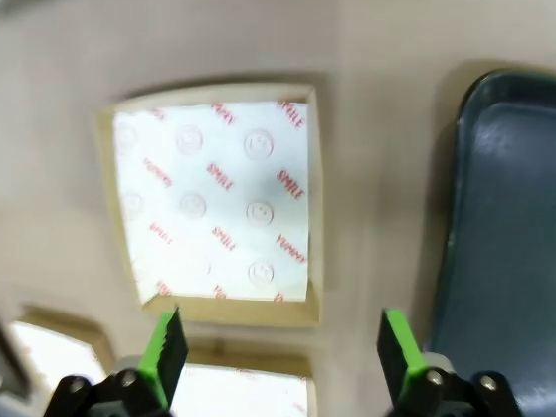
In this photo, of pixel [16, 268] and pixel [394, 89], the one closer to the camera is pixel [394, 89].
The estimated distance from pixel [83, 208] to pixel [206, 167] is 11.5 cm.
Pixel [121, 42] lies at roughly 20.4 cm from the camera.
The range from the camera to pixel [207, 258] is 25.3 cm.
In camera coordinates, pixel [208, 261] has a depth of 25.3 cm.
